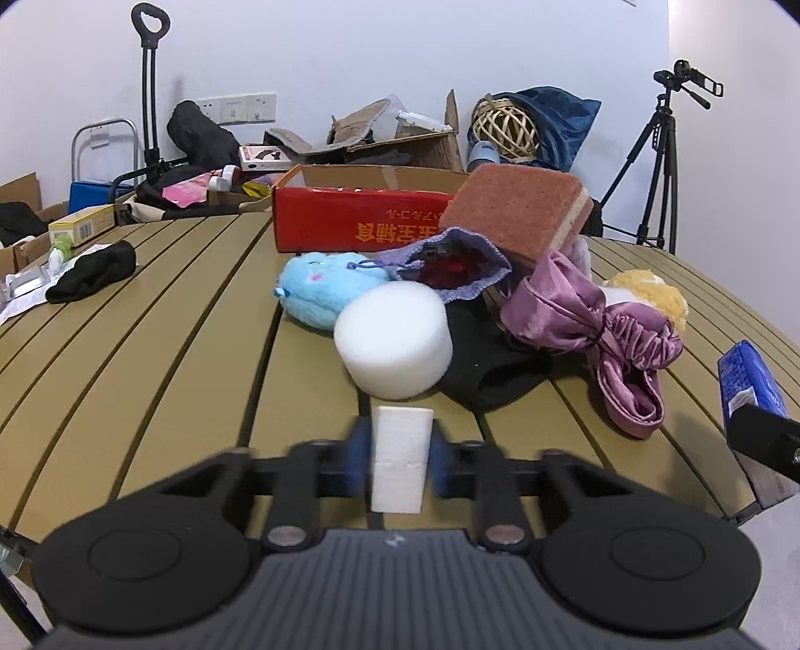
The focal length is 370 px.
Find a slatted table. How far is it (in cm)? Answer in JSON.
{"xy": [150, 310], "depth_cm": 26.2}
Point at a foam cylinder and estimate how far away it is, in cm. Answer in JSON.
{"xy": [394, 340], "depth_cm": 17.9}
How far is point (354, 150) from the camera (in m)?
0.627
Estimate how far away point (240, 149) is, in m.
0.685
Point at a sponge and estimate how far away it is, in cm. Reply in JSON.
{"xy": [520, 210], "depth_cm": 23.4}
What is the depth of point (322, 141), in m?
0.998
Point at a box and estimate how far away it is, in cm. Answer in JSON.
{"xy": [360, 220], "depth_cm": 37.7}
